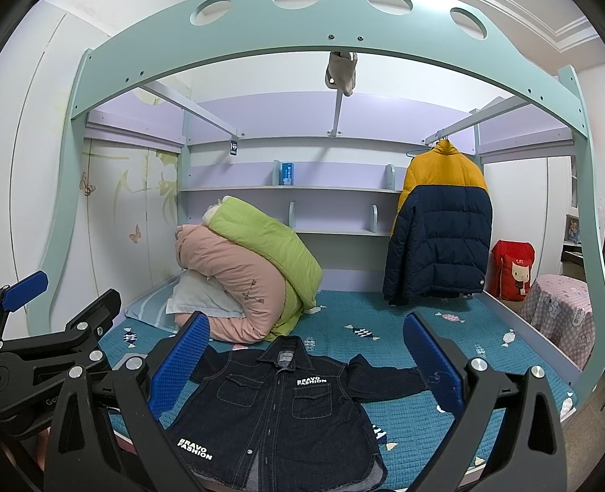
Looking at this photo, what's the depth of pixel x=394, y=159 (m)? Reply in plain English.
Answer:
The distance between the lens and pixel x=394, y=159 is 1.254 metres.
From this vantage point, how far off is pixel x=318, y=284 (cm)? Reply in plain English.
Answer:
Pixel x=318, y=284 sits 112.5 centimetres from the camera.
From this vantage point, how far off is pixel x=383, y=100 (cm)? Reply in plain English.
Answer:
Pixel x=383, y=100 sits 114.9 centimetres from the camera.
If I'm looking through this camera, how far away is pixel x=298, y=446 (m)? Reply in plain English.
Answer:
Pixel x=298, y=446 appears at a camera distance of 0.435 metres.
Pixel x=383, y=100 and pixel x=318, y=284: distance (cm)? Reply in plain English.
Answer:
The estimated distance from pixel x=318, y=284 to pixel x=383, y=100 is 108.5 centimetres.
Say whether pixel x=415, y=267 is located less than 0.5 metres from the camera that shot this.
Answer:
No.
